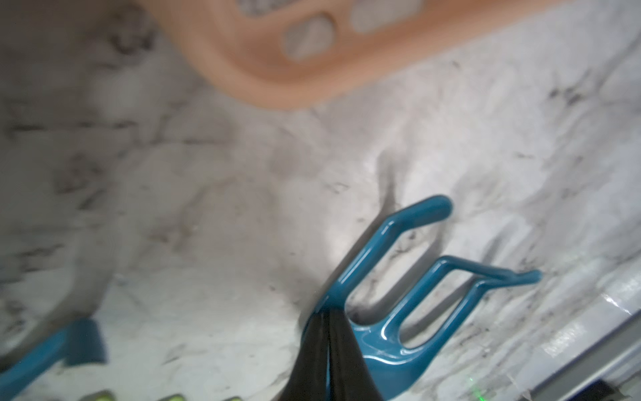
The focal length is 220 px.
> From where this photo was taken, how far away is the surface at 502,176, in inches?
Around 3.4 inches.
> Would the surface at 150,19 be farther from the viewpoint than the surface at 285,223? Reply YES or NO.
NO.
> Is the camera closer to the surface at 278,136 than to the surface at 359,261? Reply YES or NO.
YES.
> Tell me how far into the scene the surface at 378,269 sits, measured from the camera. I need it in inches.
Close to 3.7 inches.
